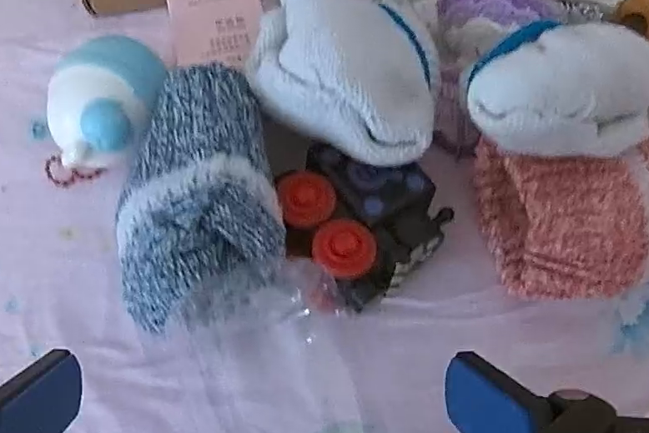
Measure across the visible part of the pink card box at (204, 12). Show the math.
Real size ≈ 3.7 cm
Endpoints: (168, 17), (261, 5)
Size in the image = √((261 − 168)² + (17 − 5)²) = 94 px
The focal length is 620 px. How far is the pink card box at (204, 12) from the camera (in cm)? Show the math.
Depth = focal length × real size / size in the image = 620 × 3.7 / 94 = 24.4 cm
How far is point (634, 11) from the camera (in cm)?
22.5
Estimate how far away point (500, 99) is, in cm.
17.3
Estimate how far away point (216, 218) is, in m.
0.17
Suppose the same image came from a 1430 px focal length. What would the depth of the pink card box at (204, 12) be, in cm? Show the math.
Depth = focal length × real size / size in the image = 1430 × 3.7 / 94 = 56.3 cm
